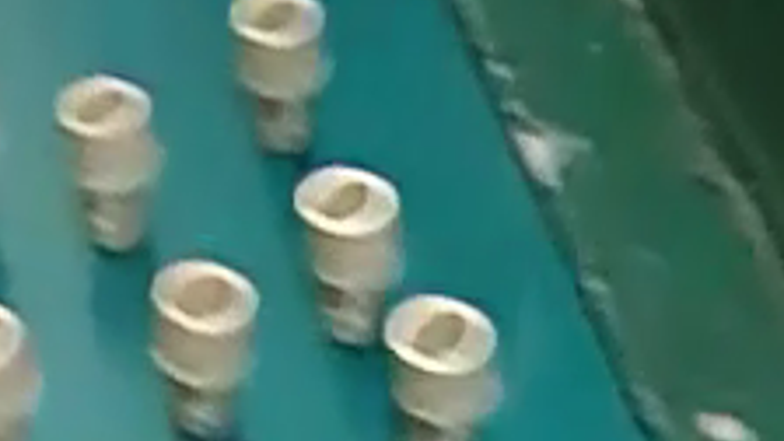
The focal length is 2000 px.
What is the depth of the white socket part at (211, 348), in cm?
44.2
